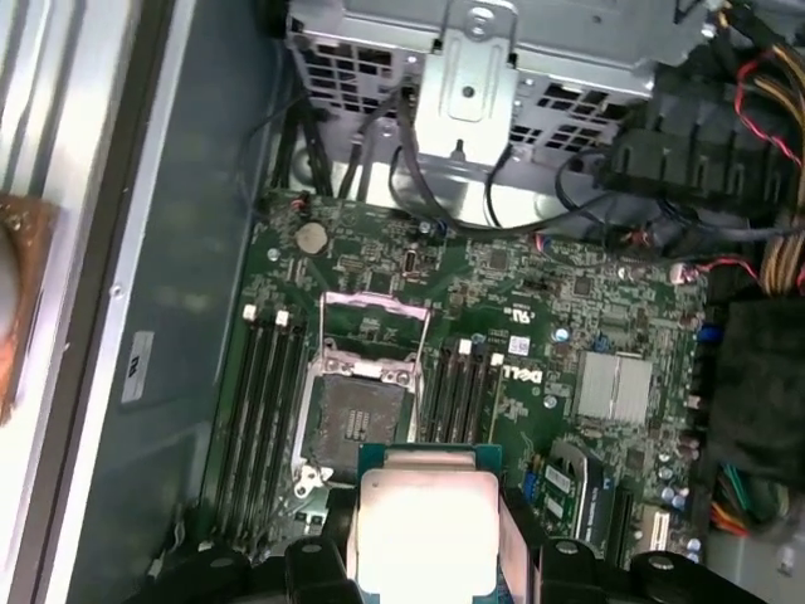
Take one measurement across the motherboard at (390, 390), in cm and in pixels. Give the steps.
Actual size: about 30.2 cm
Endpoints: (225, 366), (683, 435)
Size in the image = sqrt((683 - 225)^2 + (435 - 366)^2) = 463 px
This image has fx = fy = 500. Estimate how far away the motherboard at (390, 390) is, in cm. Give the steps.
Depth = focal length * actual size / size in the image = 500 * 30.2 / 463 = 32.6 cm
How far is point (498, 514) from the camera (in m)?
0.15
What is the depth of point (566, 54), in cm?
25.6
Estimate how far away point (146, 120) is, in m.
0.18
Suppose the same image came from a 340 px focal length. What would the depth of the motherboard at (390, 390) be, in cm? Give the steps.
Depth = focal length * actual size / size in the image = 340 * 30.2 / 463 = 22.2 cm
